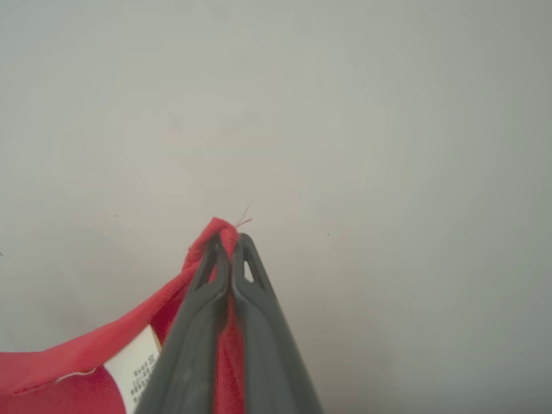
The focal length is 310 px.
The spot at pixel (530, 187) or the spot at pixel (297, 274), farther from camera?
The spot at pixel (297, 274)
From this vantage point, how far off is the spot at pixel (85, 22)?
~322 mm
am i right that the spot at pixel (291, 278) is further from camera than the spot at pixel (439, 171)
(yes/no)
Yes
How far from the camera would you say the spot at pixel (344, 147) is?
~320 mm
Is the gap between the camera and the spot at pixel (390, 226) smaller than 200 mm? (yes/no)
No
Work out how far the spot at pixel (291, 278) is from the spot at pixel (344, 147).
~154 mm
